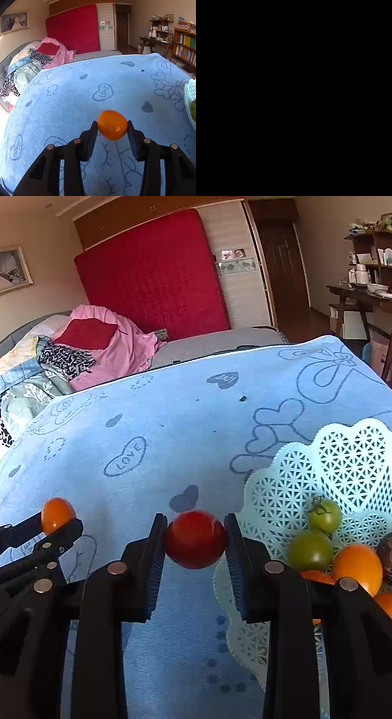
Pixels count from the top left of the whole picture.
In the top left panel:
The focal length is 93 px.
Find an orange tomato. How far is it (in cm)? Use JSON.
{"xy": [112, 124], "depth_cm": 10.4}
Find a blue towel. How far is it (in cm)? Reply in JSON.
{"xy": [98, 93], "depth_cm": 25.8}
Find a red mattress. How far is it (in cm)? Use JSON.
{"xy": [74, 29], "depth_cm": 210.2}
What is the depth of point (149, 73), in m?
0.330
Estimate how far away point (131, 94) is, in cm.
25.0
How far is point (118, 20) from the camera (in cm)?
377.9
